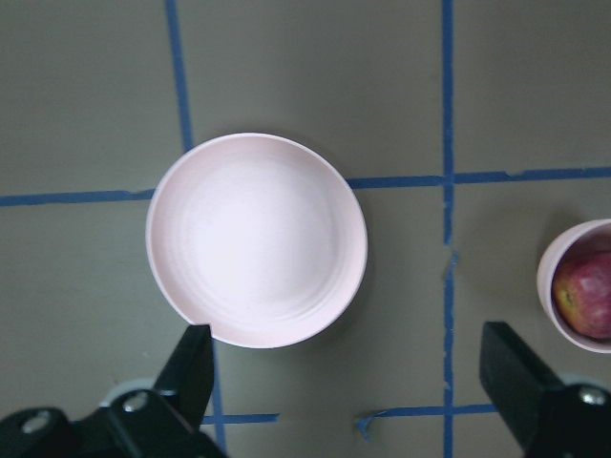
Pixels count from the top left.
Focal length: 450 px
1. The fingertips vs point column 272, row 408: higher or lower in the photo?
The fingertips are higher in the photo.
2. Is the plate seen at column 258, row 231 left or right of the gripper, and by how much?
The lateral offset of the plate seen at column 258, row 231 from the gripper fingertips is 6.9cm left.
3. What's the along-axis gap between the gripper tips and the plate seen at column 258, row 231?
Along the tool axis, the plate seen at column 258, row 231 sits beyond the tool tip by 26.2cm.
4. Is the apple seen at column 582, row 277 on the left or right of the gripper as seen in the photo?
The side of the gripper that the apple seen at column 582, row 277 is on is the right.
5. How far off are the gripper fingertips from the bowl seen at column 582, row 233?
The separation between the fingertips and the bowl seen at column 582, row 233 measures 31.3cm.
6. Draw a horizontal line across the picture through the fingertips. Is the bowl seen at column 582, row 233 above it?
Yes.
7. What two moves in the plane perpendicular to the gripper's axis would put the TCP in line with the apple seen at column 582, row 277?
The sideways and vertical offset from the gripper's axis to the apple seen at column 582, row 277 is 21.6cm right and 5.0cm down.
